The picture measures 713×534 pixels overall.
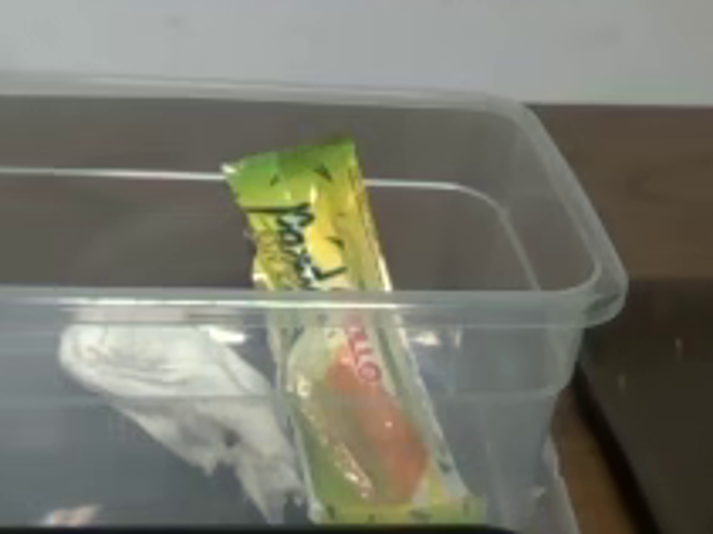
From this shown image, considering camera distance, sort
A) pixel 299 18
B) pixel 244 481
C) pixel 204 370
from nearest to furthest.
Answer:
1. pixel 204 370
2. pixel 244 481
3. pixel 299 18

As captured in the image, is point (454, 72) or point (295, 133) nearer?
point (295, 133)

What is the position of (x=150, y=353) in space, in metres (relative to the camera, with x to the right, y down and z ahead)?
(-0.048, 0.020, 0.261)

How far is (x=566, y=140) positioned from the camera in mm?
598

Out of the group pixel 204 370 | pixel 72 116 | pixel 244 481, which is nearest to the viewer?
pixel 204 370

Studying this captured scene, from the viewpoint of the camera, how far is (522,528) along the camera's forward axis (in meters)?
0.328

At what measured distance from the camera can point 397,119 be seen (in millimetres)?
365

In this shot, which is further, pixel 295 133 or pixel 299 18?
pixel 299 18

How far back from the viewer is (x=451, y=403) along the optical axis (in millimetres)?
282

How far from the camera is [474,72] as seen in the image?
2.042ft

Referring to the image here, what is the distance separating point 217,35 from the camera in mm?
590

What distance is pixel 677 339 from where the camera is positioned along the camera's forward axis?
0.433m

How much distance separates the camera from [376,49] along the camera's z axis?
0.607 meters

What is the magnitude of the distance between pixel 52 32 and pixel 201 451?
0.361m

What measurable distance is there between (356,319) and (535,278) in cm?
7.6

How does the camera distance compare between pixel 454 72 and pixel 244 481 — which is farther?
pixel 454 72

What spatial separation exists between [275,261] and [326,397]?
0.254ft

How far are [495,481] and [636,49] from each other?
1.294 ft

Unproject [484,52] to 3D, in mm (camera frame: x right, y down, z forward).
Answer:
(72, -120, 617)

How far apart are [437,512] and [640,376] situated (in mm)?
143

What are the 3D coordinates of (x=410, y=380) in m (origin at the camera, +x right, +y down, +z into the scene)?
(0.014, 0.028, 0.274)

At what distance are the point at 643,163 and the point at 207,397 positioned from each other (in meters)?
0.373

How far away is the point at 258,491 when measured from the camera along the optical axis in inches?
11.40
